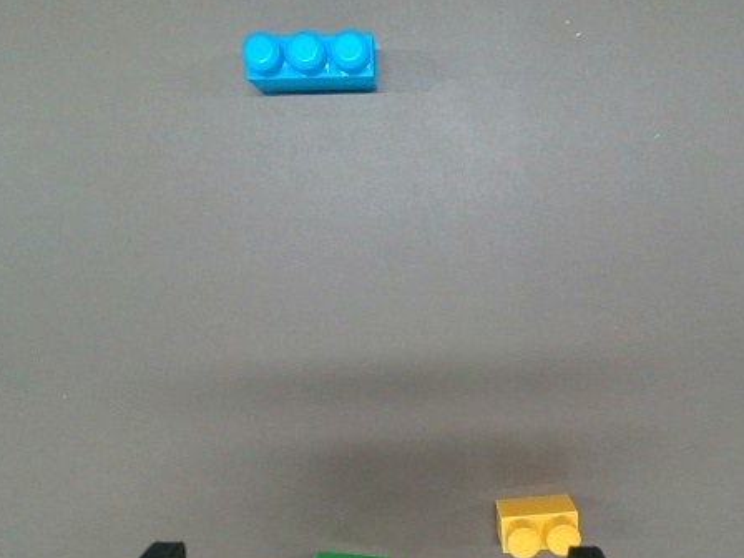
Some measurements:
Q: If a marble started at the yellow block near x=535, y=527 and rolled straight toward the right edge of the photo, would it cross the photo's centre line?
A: no
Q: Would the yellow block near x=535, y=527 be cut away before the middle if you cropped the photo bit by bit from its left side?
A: no
